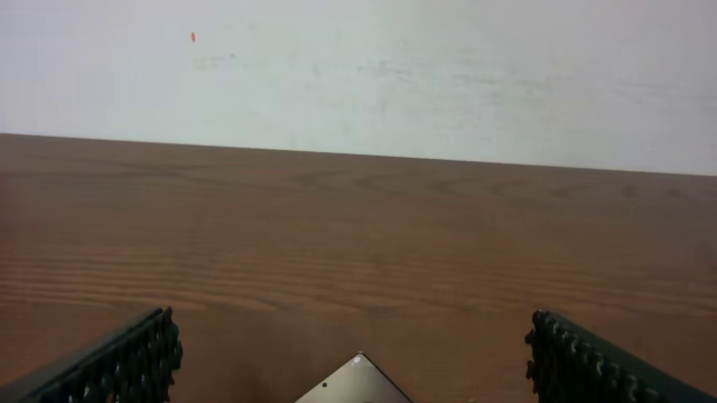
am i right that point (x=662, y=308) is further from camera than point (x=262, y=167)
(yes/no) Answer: No
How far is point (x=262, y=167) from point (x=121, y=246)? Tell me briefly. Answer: ~9.0 in
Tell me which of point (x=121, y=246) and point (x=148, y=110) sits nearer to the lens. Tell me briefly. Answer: Point (x=121, y=246) is closest.
